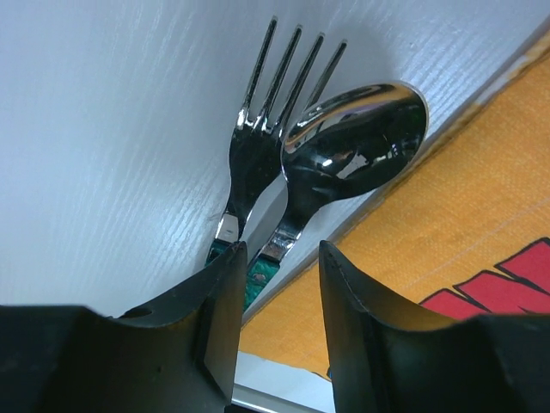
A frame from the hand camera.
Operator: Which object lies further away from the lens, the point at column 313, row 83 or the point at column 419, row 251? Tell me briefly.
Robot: That's the point at column 419, row 251.
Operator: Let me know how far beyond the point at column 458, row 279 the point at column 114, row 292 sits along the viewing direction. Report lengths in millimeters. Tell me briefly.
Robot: Depth difference is 39 mm.
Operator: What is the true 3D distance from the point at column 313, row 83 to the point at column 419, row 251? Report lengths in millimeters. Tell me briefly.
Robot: Somewhere around 91 mm.
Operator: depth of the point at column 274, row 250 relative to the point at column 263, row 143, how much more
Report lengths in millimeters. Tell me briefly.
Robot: The point at column 274, row 250 is farther by 30 mm.
